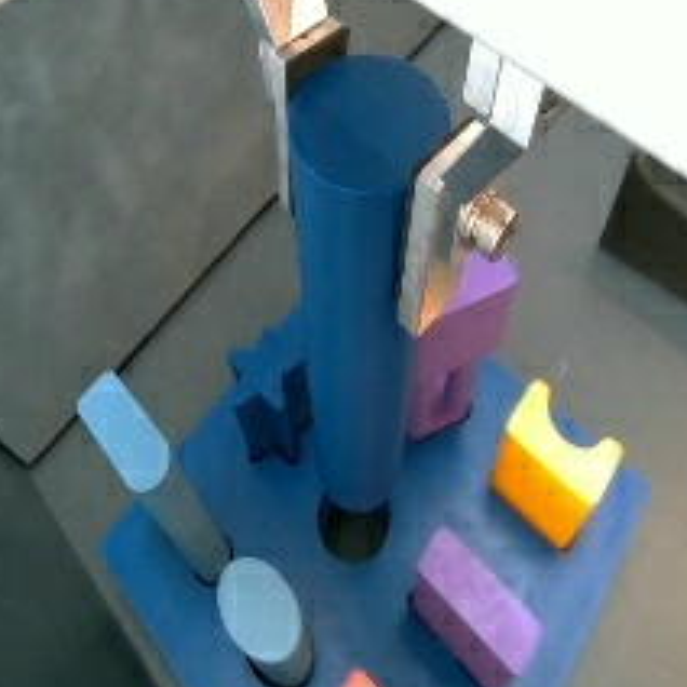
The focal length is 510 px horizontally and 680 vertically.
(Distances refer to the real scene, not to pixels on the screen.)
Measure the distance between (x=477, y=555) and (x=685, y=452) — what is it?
0.177 meters

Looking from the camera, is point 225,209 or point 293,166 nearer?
point 293,166

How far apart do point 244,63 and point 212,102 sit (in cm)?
4.3

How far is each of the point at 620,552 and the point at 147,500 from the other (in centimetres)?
24.4

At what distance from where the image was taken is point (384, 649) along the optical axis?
0.861 ft

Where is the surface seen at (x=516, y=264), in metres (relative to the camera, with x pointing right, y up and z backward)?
(0.146, 0.050, -0.430)

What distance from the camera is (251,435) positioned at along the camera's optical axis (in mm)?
294

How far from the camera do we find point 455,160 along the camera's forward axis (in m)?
0.112

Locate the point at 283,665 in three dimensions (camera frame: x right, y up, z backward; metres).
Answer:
(-0.027, -0.109, -0.226)

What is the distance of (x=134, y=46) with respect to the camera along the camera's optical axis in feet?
1.326

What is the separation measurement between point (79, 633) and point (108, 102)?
11.51 inches

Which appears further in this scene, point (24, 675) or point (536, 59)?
point (24, 675)

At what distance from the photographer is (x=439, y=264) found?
4.95 inches

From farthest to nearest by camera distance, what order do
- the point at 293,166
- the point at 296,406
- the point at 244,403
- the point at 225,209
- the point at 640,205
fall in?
the point at 225,209
the point at 640,205
the point at 296,406
the point at 244,403
the point at 293,166

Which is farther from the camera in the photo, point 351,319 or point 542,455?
point 542,455

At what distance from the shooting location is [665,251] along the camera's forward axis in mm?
391

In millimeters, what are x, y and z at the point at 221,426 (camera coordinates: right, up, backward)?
(-78, -40, -324)

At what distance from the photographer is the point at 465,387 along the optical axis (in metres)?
0.290

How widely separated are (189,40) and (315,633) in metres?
0.368

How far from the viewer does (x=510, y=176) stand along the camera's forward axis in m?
0.475

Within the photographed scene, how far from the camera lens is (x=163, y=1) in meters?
0.415

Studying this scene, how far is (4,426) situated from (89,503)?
0.252 feet

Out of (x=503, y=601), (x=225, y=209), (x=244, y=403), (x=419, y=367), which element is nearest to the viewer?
(x=503, y=601)
